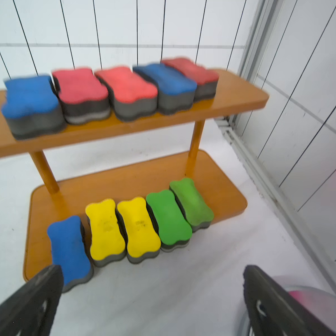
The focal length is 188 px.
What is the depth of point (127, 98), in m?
0.154
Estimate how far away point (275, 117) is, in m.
0.383
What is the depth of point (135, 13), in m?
0.357
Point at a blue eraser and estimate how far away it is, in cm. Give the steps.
Pixel: (70, 247)
Opposite edges: (62, 220), (77, 284)
Size in pixels = √((77 − 62)² + (284 − 220)²) = 66 px
Physical size ≈ 6.9 cm
Depth = focal length × physical size ÷ size in pixels = 188 × 6.9 ÷ 66 = 19.7 cm
